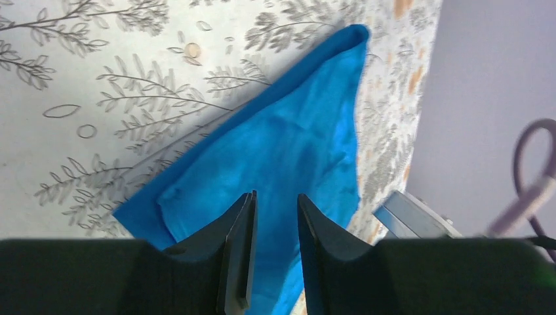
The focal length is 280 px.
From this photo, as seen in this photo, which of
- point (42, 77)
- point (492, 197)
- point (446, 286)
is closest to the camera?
point (446, 286)

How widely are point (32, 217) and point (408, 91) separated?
51.8cm

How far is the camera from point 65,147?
108 mm

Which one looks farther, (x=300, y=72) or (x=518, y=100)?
(x=518, y=100)

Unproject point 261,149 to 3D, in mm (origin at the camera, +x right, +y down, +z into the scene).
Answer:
(-12, -8, 193)

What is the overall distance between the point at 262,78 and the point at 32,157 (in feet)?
0.421

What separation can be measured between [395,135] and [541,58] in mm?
309

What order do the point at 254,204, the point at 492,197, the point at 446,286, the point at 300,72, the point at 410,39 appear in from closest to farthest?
the point at 446,286 → the point at 254,204 → the point at 300,72 → the point at 410,39 → the point at 492,197

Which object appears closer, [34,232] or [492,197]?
[34,232]

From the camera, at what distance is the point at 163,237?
0.145 meters

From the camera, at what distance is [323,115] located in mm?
245

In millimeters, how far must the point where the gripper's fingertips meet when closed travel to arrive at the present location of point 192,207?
48

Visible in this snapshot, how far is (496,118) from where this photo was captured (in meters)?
0.586

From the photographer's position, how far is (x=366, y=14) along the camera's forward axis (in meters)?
0.286

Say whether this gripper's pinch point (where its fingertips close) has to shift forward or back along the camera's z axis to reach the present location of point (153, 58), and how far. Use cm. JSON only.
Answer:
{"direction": "back", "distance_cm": 2.3}

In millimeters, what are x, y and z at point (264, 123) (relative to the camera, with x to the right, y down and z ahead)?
(-10, -24, 187)

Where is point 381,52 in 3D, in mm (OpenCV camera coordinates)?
(126, -133, 345)

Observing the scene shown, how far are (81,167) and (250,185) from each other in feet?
0.333

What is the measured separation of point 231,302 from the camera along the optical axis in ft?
0.248

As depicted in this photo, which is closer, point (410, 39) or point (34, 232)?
point (34, 232)

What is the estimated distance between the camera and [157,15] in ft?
0.403

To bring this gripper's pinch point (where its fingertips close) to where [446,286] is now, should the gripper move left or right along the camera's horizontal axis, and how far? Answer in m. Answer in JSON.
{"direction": "right", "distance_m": 0.021}

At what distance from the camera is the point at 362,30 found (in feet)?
0.839

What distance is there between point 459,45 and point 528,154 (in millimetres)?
268

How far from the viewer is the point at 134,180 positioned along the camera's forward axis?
13.4cm

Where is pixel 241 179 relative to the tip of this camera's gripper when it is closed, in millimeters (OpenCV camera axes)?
(-22, -6, 34)

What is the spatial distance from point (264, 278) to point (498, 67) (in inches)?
24.12
